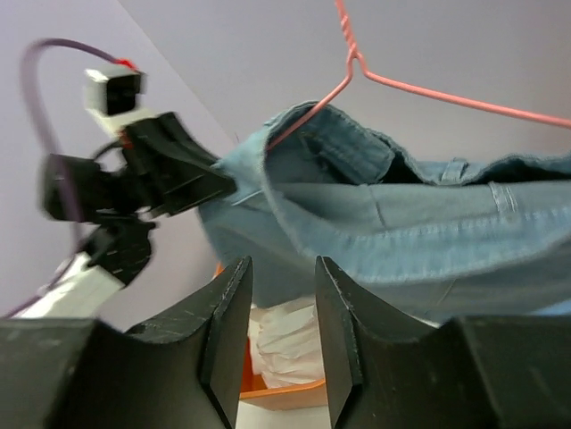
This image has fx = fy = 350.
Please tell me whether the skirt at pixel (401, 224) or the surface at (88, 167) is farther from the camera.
The surface at (88, 167) is the farther one.

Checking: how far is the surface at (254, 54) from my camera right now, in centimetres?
It's about 76.8 cm away.

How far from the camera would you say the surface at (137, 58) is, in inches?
32.4 in from the camera.

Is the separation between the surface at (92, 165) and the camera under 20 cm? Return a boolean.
false

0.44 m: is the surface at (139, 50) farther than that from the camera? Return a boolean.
true

